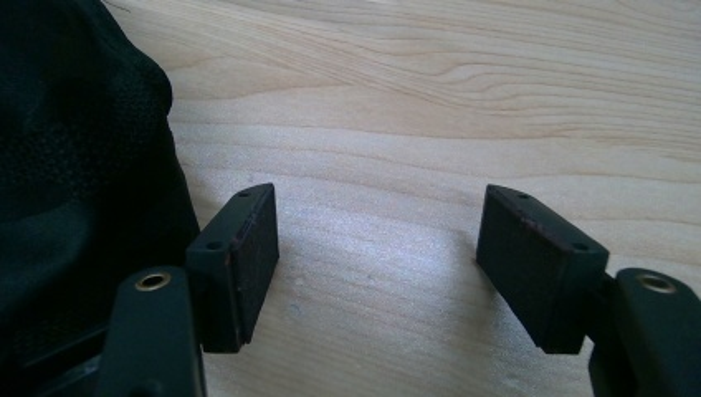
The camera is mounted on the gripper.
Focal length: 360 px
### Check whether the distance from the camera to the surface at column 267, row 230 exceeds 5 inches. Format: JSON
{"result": false}

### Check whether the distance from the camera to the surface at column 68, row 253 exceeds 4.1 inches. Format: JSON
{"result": false}

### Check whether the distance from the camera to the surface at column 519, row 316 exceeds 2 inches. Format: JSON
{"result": true}

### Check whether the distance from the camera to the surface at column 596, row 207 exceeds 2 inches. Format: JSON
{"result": true}

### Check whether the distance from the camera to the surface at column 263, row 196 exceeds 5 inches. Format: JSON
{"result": false}

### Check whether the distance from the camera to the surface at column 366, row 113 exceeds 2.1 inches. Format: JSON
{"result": true}

